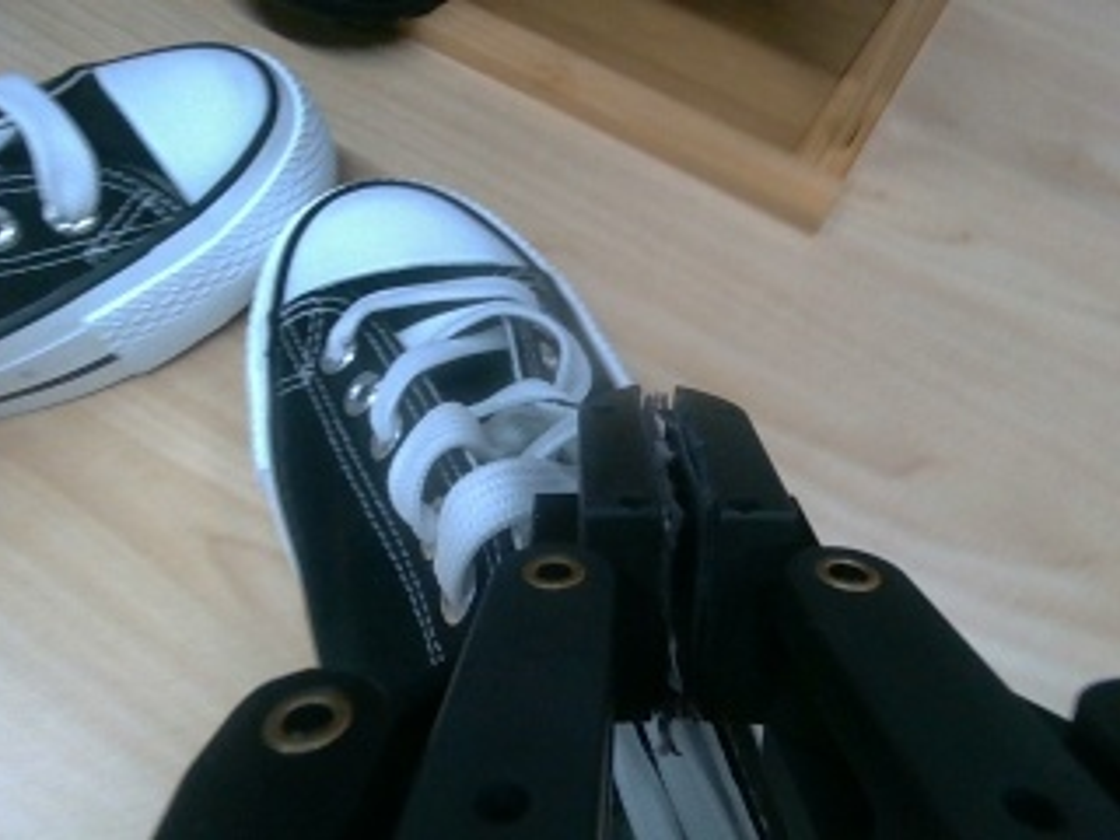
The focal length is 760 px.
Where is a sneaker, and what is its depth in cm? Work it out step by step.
Location: (64, 218)
Opposite edges: (37, 87), (104, 383)
Size in pixels = sqrt((104 - 37)^2 + (383 - 87)^2) = 303 px
Physical size: about 7.3 cm
Distance from the camera = focal length * physical size / size in pixels = 760 * 7.3 / 303 = 18.3 cm
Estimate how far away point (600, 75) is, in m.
0.28
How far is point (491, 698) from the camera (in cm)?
5.8
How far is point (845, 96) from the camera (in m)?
0.29
